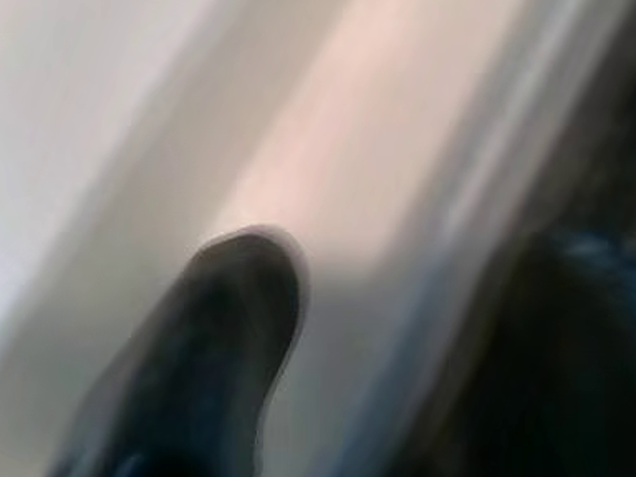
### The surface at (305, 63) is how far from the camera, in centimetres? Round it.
13 cm

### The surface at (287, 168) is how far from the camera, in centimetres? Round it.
13 cm

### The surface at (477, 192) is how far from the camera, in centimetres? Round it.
11 cm

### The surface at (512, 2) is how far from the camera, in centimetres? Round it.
12 cm

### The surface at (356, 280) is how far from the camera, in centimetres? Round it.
11 cm

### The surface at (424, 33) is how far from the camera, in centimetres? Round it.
13 cm

